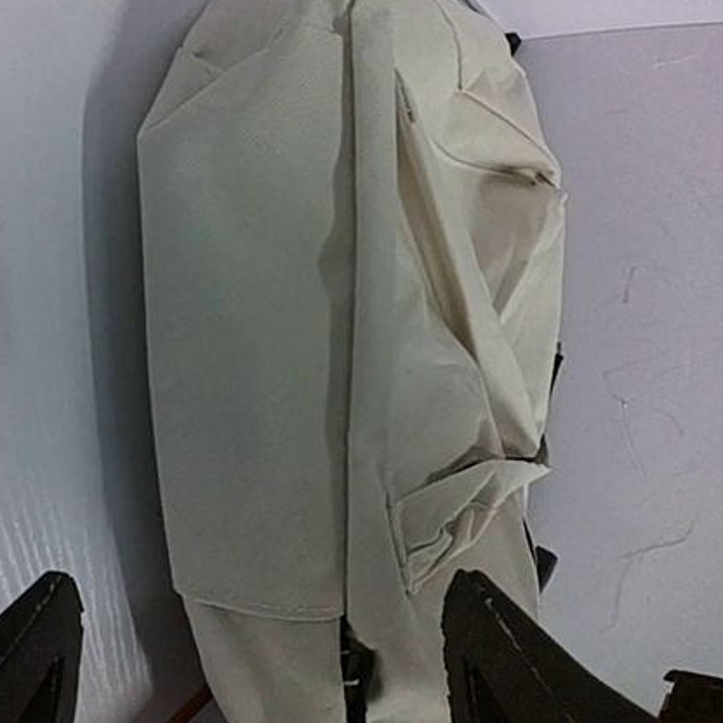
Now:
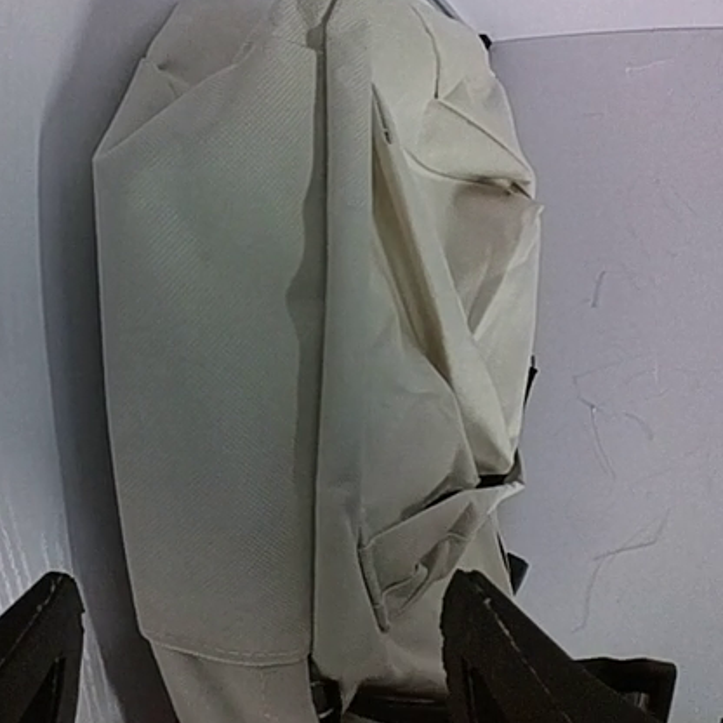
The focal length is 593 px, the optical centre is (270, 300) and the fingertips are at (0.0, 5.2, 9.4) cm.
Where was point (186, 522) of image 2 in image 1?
[221, 475]
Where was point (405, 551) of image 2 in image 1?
[431, 515]
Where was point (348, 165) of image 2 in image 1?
[374, 141]
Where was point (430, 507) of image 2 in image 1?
[455, 474]
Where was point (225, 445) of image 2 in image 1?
[259, 401]
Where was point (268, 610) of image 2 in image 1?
[299, 565]
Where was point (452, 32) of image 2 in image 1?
[474, 23]
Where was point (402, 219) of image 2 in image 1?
[425, 197]
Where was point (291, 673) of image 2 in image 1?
[320, 631]
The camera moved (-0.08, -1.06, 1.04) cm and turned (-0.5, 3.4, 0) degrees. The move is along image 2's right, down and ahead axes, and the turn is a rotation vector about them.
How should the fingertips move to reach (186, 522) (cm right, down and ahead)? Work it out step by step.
In image 1: (221, 475)
Lens distortion: too large to triangulate
Depth ≈ 14.5 cm
Right of the camera ≈ -2.2 cm
Down from the camera ≈ 5.7 cm
Offset = (right, down, depth) − fingertips = (-2.2, 5.7, 14.5) − (0.0, 5.2, 9.4) = (-2.2, 0.5, 5.1) cm
Between the fingers? no
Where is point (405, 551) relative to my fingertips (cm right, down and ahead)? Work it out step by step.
In image 1: (431, 515)
Lens distortion: too large to triangulate
Depth ≈ 17.0 cm
Right of the camera ≈ 4.2 cm
Down from the camera ≈ 7.8 cm
Offset = (right, down, depth) − fingertips = (4.2, 7.8, 17.0) − (0.0, 5.2, 9.4) = (4.2, 2.6, 7.6) cm
Between the fingers? no
